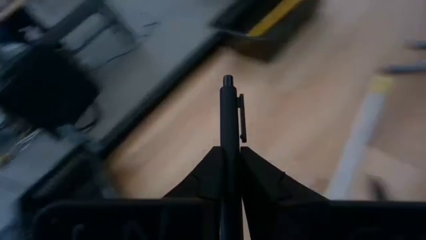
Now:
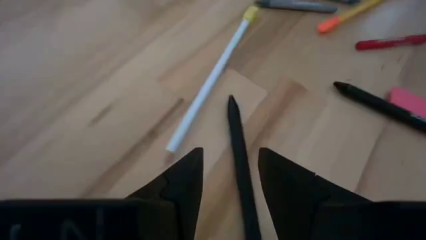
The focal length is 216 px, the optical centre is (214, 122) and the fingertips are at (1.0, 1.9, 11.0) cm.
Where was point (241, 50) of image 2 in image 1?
[378, 125]
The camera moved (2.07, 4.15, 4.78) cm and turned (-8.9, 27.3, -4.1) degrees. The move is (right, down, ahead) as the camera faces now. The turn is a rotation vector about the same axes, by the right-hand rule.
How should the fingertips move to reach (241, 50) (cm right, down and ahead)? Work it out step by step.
Same point in image 1: (378, 125)
Lens distortion: small
Without the rotation = (378, 125) rotated by (8.9, -27.3, 4.1) degrees = (253, 100)
Shift in y = 100 - 50 = 50 px
Pixels from centre = 100 - 122 = -22 px
Depth = (focal length · move down - pixels from centre · move ahead) / shift = (216 · 4.15 - (-22) · 4.78) / 50 = (896.4 - (-105.16)) / 50 = 1001.56 / 50 = 20.0 cm
Right of the camera = (x - centre x) · depth / focal length = (241 - 214) · 20.0 / 216 = 2.5 cm
Down from the camera = (y - centre y) · depth / focal length = (50 - 122) · 20.0 / 216 = -6.7 cm
From the fingertips = (right, down, depth) - fingertips = (2.5, -6.7, 20.0) - (1.0, 1.9, 11.0) = (1.5, -8.6, 9.0) cm
Between the fingers? no
